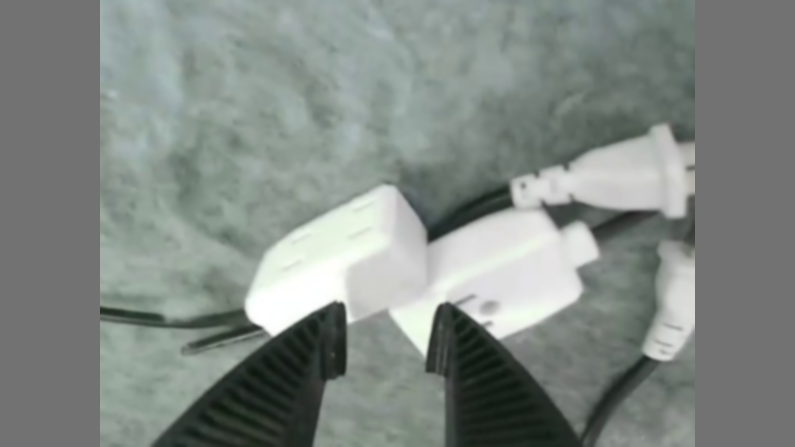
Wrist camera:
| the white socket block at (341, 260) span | 6.0 cm |
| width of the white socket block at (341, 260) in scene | 3.4 cm |
